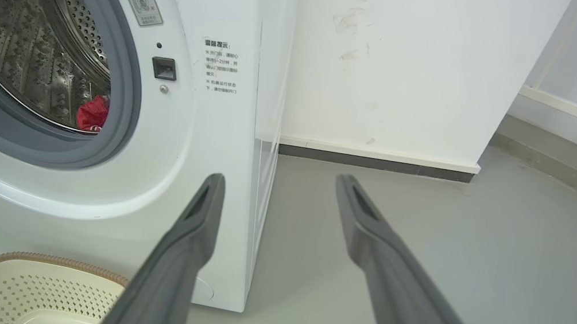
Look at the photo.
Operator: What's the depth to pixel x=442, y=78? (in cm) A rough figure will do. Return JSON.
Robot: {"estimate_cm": 82}
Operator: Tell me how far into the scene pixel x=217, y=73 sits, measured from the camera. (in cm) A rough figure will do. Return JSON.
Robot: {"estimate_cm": 26}
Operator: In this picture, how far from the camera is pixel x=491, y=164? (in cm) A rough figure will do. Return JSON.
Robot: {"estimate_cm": 112}
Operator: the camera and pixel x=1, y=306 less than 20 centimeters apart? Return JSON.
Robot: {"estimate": false}
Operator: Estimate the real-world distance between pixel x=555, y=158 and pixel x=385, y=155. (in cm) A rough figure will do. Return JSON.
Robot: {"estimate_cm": 72}
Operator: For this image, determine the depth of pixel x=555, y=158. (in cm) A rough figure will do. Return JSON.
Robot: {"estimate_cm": 110}
